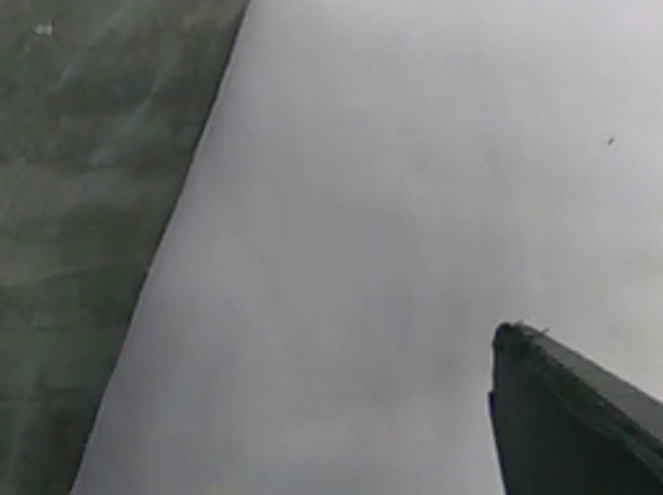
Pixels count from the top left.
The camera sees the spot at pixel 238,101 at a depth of 16.8cm.
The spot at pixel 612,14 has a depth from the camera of 19.1cm.
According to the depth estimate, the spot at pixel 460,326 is 20.1cm from the camera.
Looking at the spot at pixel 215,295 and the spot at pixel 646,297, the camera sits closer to the spot at pixel 215,295.
